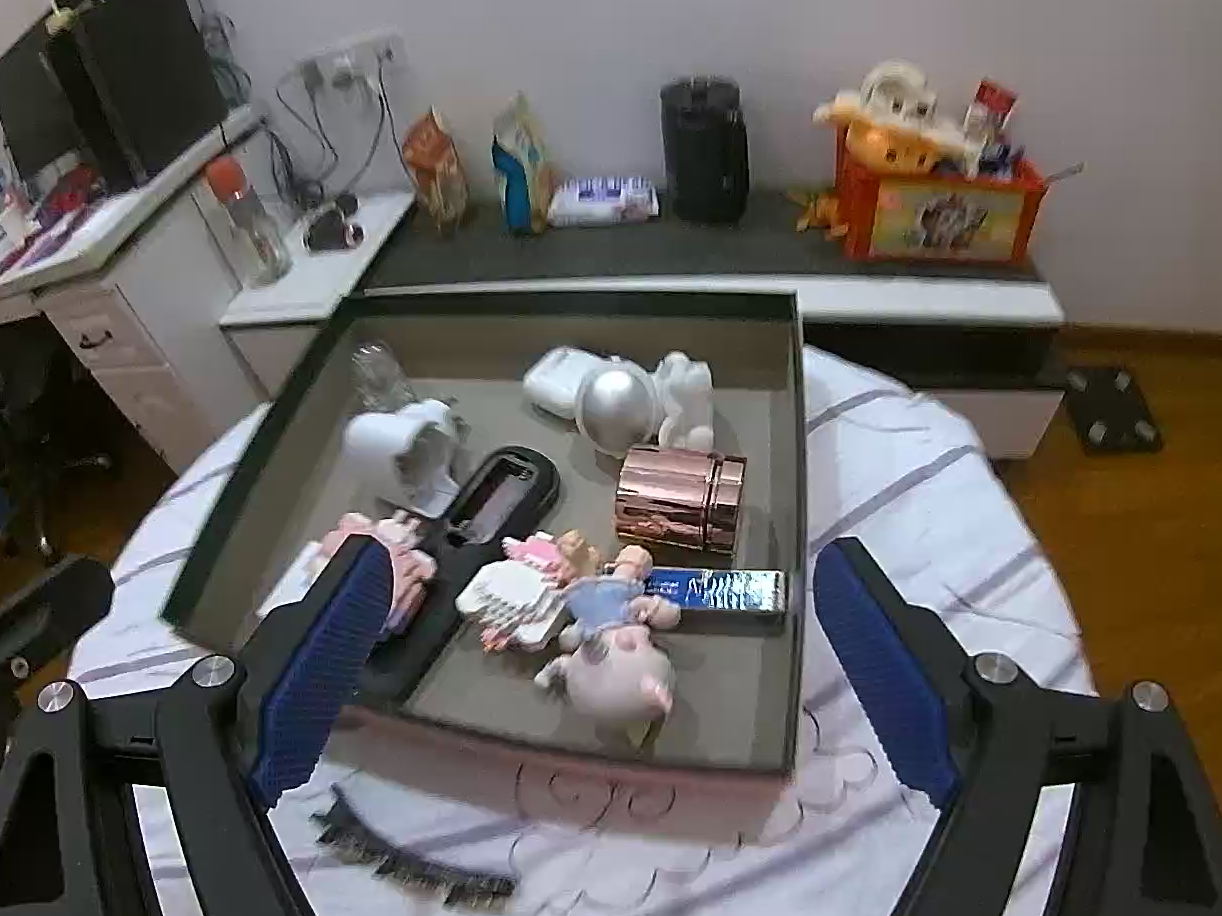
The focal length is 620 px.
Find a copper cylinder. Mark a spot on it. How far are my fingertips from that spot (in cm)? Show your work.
Where the fingertips would meet: pixel (605, 553), depth ~ 12.9 cm
Copper cylinder: pixel (674, 498), depth ~ 25.0 cm
Forward = object depth - fingertip depth = 25.0 - 12.9 = 12.1 cm
Right of the fingertips ~ 3.0 cm
Down from the fingertips ~ 1.1 cm
Distance = sqrt(forward**2 + right**2 + down**2) = sqrt(12.1**2 + 3.0**2 + 1.1**2) = 12.5 cm
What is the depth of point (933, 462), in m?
0.284
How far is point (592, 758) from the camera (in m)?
0.176
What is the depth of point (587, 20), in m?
0.915
